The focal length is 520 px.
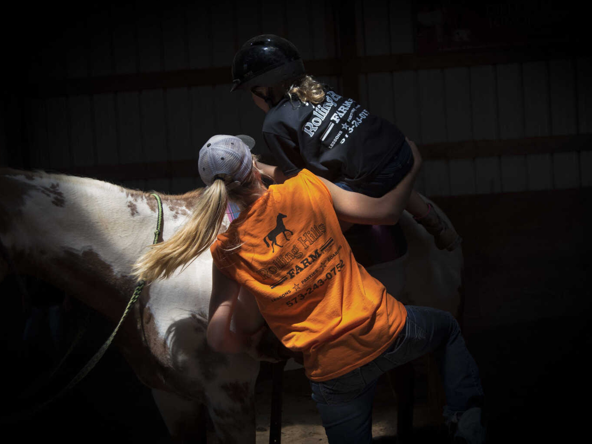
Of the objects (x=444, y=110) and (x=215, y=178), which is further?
(x=444, y=110)

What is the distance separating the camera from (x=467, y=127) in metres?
5.70

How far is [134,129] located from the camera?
5.99 m

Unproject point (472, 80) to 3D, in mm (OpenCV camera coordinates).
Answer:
(1902, -1528, 5637)

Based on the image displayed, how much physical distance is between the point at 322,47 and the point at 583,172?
123 inches

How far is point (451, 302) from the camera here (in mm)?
2806

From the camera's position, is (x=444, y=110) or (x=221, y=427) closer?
(x=221, y=427)

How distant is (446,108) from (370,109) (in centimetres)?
83

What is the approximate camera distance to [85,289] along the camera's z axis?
6.77 ft

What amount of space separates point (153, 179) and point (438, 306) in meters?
4.12

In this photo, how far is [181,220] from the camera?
2.17 m

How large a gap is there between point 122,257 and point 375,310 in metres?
1.06

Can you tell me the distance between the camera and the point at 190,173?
589 cm

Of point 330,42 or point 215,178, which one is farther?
point 330,42

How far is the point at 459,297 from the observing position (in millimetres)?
2865

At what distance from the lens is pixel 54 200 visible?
199 centimetres

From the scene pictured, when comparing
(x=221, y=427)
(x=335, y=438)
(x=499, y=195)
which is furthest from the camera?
(x=499, y=195)

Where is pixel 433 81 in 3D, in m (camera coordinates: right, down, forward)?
(1.49, -1.53, 5.67)

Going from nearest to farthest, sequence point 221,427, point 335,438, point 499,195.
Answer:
point 335,438
point 221,427
point 499,195

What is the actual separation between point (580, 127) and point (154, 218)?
514 centimetres

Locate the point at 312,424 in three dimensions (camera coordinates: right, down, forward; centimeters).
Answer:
(12, 148, 381)

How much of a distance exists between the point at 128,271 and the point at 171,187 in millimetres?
3981

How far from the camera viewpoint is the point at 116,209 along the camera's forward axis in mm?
2081
